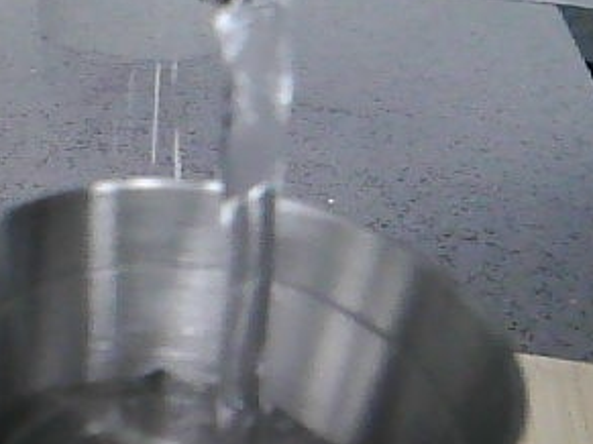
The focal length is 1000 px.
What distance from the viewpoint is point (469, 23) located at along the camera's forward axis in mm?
682

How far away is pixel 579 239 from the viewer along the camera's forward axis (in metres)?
0.44

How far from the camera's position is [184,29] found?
60.7 cm

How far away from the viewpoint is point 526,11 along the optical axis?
72.1 centimetres

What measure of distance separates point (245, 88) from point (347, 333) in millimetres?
25

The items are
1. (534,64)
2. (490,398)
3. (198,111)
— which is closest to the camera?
(490,398)

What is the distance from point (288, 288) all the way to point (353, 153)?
39.3cm

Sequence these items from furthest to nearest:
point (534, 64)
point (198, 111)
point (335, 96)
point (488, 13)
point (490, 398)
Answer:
point (488, 13)
point (534, 64)
point (335, 96)
point (198, 111)
point (490, 398)

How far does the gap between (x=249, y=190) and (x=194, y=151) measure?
1.228ft

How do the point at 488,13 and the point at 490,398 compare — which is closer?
the point at 490,398

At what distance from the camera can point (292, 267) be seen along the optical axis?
0.09 metres

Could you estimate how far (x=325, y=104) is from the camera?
1.740 ft

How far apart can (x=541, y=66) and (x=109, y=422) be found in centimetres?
57.0

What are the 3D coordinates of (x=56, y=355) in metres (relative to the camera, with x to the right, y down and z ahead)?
(-0.022, 0.012, 0.092)

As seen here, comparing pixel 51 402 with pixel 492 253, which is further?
pixel 492 253

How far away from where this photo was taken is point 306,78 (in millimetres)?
562

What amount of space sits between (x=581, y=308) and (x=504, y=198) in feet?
0.28

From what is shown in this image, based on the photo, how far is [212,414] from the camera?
3.62 inches

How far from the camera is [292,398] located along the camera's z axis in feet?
0.31

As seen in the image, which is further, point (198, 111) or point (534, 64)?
point (534, 64)

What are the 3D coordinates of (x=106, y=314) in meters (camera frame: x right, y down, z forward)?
(-0.018, 0.009, 0.093)

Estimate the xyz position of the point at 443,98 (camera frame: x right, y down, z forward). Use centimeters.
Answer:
(7.9, -6.7, 56.0)

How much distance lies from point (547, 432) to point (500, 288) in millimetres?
106
